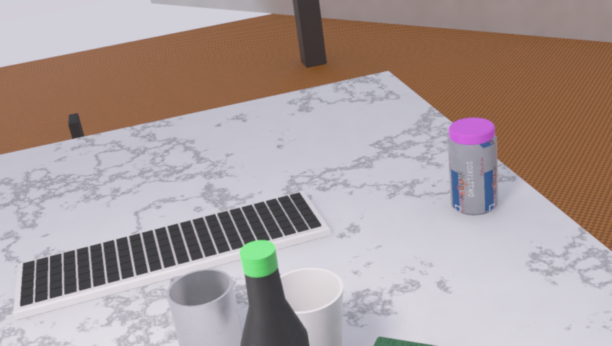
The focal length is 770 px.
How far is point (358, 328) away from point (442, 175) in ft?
1.280

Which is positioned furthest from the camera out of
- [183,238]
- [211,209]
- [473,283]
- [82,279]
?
[211,209]

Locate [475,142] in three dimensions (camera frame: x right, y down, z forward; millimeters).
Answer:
(227, -41, 1036)

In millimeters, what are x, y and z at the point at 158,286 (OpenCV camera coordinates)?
(-197, 152, 1033)

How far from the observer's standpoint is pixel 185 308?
2.757ft

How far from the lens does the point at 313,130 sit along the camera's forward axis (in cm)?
143.7

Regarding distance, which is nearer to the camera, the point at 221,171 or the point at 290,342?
the point at 290,342

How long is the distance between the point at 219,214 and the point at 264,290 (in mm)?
527

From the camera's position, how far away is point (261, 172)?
1.306 m

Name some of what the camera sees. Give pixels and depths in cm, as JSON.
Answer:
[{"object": "jar", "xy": [473, 166], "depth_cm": 104.9}, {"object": "mug", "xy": [208, 317], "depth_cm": 84.6}, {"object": "keyboard", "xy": [162, 254], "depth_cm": 107.4}]

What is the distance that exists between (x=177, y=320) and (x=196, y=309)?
0.114ft

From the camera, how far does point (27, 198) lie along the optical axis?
1335 millimetres

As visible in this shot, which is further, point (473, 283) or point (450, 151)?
point (450, 151)

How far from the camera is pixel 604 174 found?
2749 millimetres

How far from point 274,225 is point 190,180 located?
0.265 m

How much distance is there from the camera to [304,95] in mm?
1611

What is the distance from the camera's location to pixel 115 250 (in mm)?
1106

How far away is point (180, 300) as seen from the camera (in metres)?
0.899
